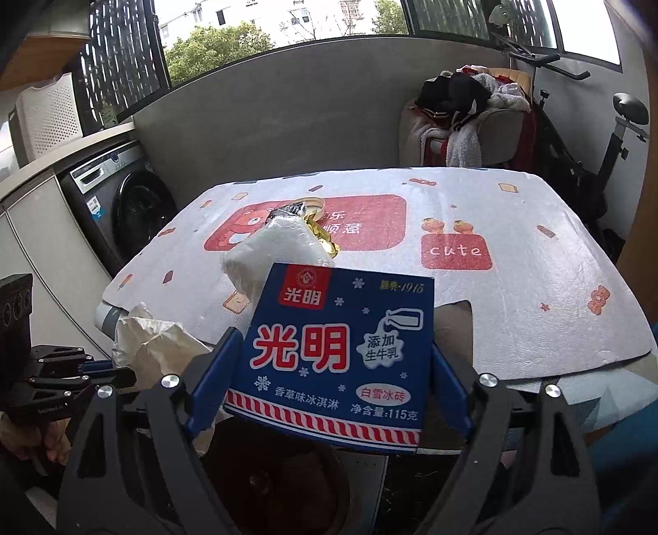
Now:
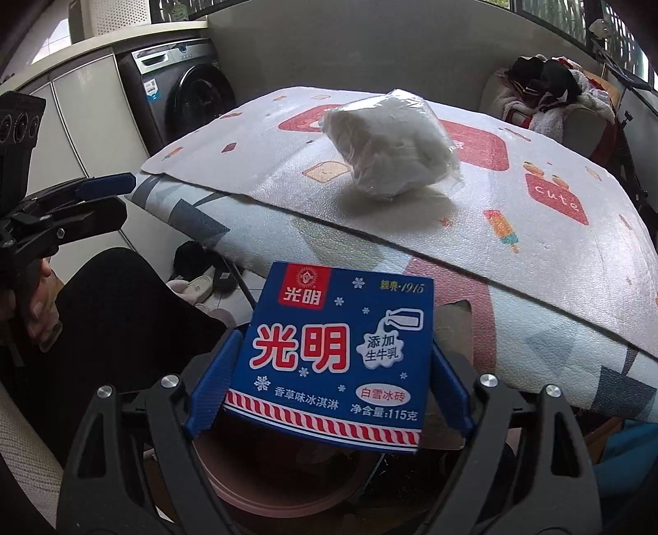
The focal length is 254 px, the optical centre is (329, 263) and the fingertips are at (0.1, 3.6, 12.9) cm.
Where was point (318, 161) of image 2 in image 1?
[234, 289]
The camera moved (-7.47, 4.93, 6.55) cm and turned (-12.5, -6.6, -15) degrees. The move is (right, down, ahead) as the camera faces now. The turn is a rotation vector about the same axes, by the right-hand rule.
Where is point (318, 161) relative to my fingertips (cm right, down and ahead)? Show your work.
In image 1: (234, 289)
Lens distortion: too large to triangulate
Depth: about 27.8 cm
Right of the camera: about -1.3 cm
Down from the camera: about -11.9 cm
Offset = (right, down, depth) - fingertips = (-1.3, -11.9, 27.8) - (0.1, 3.6, 12.9) = (-1.4, -15.5, 14.9) cm
Between the fingers? no
